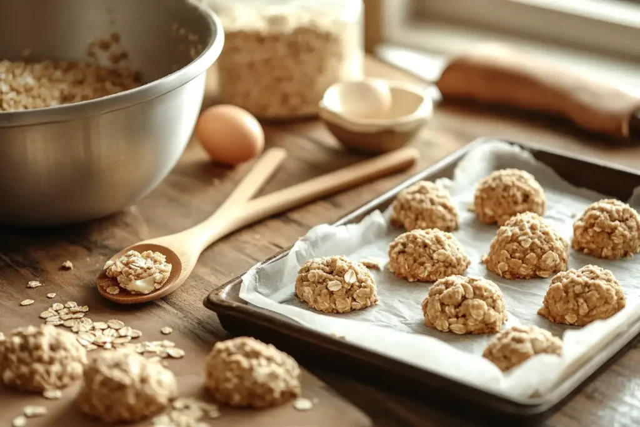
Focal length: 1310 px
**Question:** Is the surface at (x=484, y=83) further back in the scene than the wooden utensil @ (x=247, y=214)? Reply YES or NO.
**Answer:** YES

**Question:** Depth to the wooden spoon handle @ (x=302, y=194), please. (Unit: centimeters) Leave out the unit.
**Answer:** 90.6

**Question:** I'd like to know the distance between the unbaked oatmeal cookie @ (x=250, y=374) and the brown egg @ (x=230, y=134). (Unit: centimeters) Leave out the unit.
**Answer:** 29.4

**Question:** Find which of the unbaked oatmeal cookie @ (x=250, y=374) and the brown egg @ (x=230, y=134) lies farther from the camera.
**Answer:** brown egg

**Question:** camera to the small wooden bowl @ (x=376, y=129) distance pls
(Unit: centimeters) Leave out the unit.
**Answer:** 95.6

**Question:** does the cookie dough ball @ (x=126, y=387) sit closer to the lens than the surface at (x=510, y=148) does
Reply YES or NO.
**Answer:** YES

